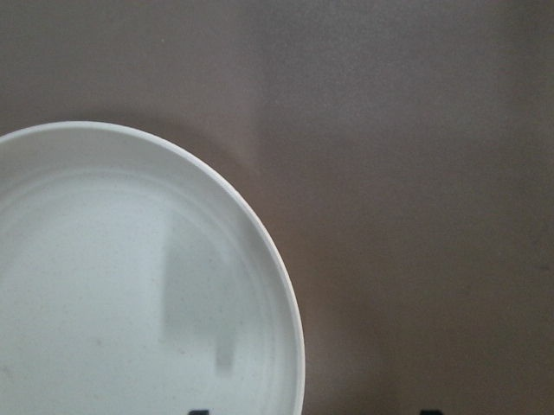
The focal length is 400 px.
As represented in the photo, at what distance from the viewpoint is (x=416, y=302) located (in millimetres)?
182

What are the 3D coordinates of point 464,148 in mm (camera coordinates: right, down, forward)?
(84, -26, 181)

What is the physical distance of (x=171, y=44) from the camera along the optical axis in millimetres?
198

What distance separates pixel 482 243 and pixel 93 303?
0.184 meters

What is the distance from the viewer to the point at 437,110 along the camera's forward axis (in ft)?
0.600

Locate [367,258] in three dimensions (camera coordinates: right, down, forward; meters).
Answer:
(0.041, 0.024, 0.185)

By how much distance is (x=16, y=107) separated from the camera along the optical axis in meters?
0.206

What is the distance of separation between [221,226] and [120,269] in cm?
5.5

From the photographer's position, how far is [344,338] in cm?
18.5

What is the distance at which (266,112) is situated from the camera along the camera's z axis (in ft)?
0.628

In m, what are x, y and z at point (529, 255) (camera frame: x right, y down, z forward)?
(0.111, 0.022, 0.177)

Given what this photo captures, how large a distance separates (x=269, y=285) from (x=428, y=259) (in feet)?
0.239

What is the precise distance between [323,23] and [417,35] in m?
0.044

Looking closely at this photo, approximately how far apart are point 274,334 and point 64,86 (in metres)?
0.161

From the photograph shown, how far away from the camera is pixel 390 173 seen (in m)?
0.184

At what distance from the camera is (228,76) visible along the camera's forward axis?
0.637ft

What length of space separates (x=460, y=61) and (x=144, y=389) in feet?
0.695

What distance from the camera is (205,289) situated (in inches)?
7.35
